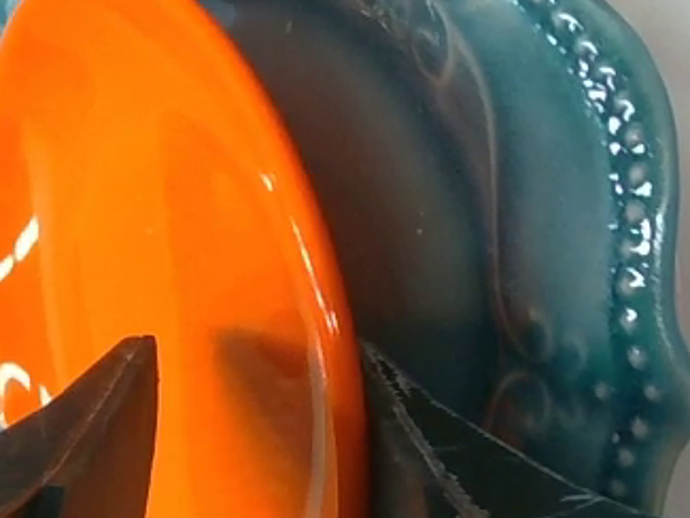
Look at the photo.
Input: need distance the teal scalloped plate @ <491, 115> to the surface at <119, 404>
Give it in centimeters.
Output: About 6 cm
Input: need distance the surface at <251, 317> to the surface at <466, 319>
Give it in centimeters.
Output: About 4 cm
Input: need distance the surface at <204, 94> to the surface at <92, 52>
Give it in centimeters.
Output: About 3 cm
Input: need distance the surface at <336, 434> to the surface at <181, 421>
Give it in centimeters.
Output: About 7 cm
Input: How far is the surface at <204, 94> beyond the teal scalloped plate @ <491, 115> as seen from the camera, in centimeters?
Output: About 2 cm
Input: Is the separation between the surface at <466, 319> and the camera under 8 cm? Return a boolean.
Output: False
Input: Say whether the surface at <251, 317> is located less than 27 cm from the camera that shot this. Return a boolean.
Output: True
